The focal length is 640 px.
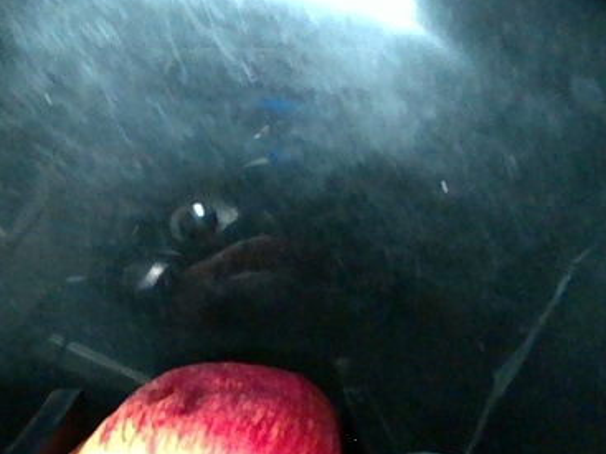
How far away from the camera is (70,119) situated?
0.169 metres

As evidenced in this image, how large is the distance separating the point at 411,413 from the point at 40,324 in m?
0.110

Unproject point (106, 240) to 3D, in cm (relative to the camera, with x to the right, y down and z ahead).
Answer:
(-5.5, 0.4, 17.7)

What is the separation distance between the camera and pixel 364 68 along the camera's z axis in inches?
6.62

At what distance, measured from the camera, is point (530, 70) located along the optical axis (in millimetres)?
170

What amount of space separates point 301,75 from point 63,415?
0.101 m

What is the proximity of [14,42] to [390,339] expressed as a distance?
133mm

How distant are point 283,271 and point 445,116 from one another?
0.201 feet

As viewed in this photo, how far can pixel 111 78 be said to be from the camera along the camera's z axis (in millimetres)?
166

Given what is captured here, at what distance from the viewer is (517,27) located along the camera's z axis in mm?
167

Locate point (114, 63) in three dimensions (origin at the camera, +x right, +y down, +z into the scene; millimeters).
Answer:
(-51, -44, 166)

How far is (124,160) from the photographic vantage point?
17.2cm

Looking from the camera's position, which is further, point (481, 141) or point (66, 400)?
point (481, 141)

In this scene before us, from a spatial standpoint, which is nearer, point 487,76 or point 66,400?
point 66,400

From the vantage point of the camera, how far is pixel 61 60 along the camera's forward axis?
165 mm

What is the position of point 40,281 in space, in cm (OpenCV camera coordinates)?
(-7.5, 1.6, 17.9)

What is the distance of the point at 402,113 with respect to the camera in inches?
6.75

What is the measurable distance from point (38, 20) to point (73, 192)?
4.7 centimetres

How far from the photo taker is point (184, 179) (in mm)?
174

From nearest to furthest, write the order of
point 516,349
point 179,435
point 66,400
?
point 179,435
point 66,400
point 516,349

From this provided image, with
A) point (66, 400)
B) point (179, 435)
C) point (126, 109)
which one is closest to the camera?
point (179, 435)

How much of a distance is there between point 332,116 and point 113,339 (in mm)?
89

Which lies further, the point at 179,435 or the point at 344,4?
the point at 344,4
